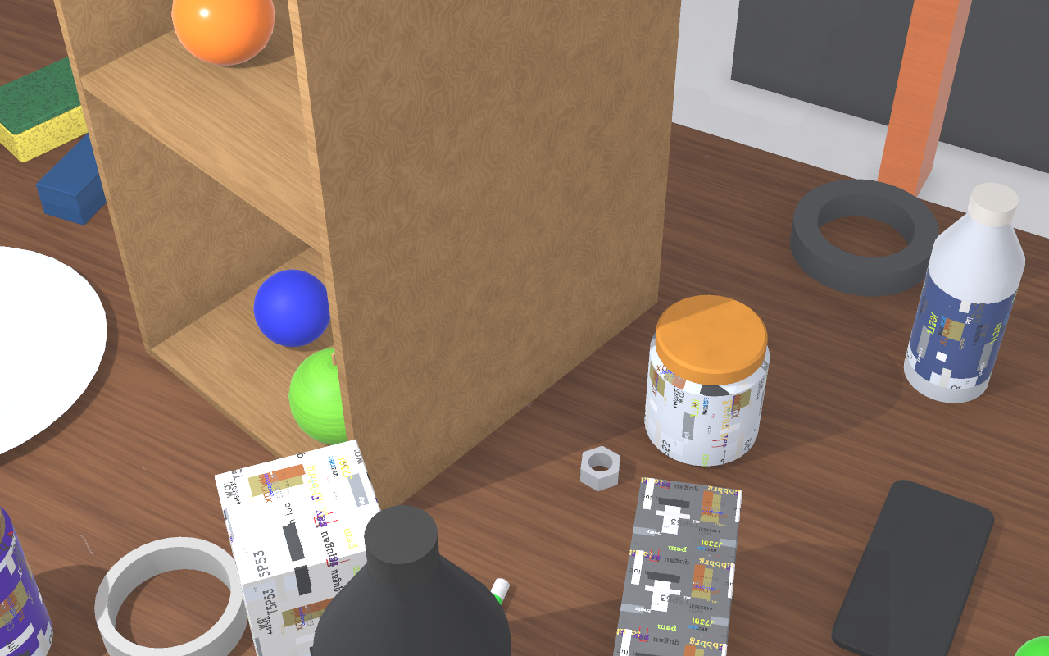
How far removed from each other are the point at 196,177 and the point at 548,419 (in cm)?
30.2

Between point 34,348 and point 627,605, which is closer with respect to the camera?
point 627,605

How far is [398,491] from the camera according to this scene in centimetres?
100.8

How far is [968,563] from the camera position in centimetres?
97.2

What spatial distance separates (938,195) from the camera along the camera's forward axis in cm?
267.6

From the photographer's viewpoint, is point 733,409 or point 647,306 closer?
point 733,409

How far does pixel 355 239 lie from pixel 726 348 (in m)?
0.279

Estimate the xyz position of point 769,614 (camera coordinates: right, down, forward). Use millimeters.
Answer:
(155, 182, 955)

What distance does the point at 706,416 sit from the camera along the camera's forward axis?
99.7 centimetres

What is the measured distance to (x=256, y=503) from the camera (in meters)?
0.768

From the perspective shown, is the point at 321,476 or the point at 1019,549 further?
the point at 1019,549

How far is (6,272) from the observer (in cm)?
116.8

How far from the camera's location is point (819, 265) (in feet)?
3.809

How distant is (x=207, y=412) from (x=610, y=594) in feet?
1.064

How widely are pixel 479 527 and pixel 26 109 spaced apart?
573 millimetres

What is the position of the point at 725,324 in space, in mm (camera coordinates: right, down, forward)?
(134, -2, 1002)

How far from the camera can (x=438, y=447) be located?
101.8 centimetres
